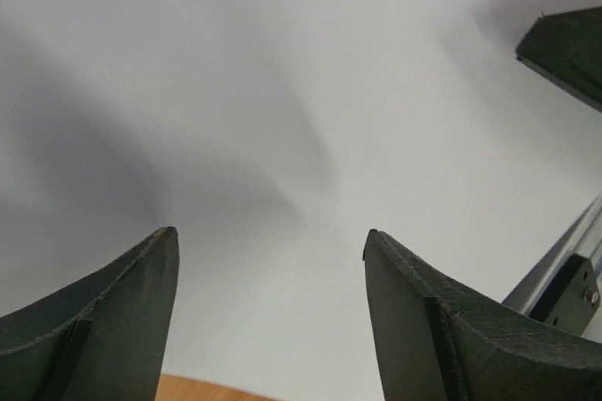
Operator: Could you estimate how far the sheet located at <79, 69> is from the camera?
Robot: about 0.131m
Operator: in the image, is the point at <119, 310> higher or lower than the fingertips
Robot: lower
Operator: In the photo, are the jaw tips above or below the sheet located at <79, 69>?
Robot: below
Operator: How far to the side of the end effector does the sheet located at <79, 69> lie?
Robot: left 0.050m
